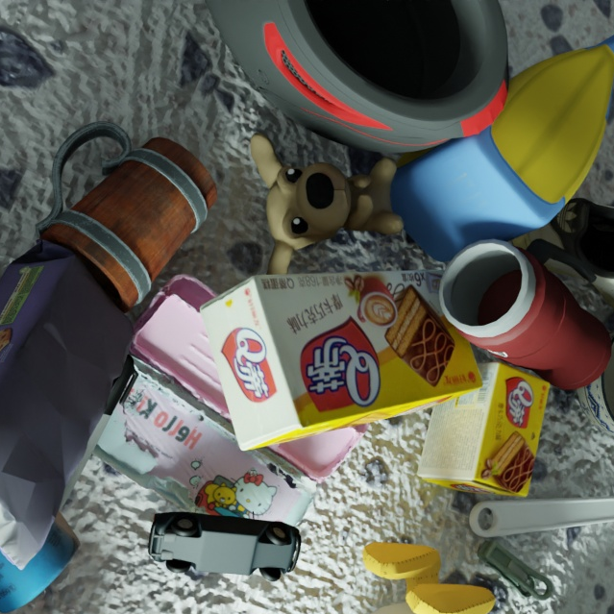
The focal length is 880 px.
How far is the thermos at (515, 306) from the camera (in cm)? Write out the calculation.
Opposite edges: (453, 258), (594, 381)
Real size across the view ≈ 16.1 cm
Size in pixels = √((594 − 453)² + (381 − 258)²) = 187 px
Depth = focal length × real size ÷ size in pixels = 880 × 16.1 ÷ 187 = 75.8 cm
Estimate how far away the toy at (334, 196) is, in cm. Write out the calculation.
Opposite edges: (255, 165), (396, 165)
Real size across the view ≈ 11.4 cm
Size in pixels = 396 − 255 = 141 px
Depth = focal length × real size ÷ size in pixels = 880 × 11.4 ÷ 141 = 71.1 cm
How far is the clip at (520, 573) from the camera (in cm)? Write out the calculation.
Opposite edges: (480, 544), (550, 596)
Real size across the view ≈ 8.0 cm
Size in pixels = √((550 − 480)² + (596 − 544)²) = 87 px
Depth = focal length × real size ÷ size in pixels = 880 × 8.0 ÷ 87 = 80.9 cm
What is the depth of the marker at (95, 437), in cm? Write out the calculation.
Opposite edges: (133, 360), (63, 507)
Real size across the view ≈ 11.6 cm
Size in pixels = √((133 − 63)² + (507 − 360)²) = 163 px
Depth = focal length × real size ÷ size in pixels = 880 × 11.6 ÷ 163 = 62.6 cm
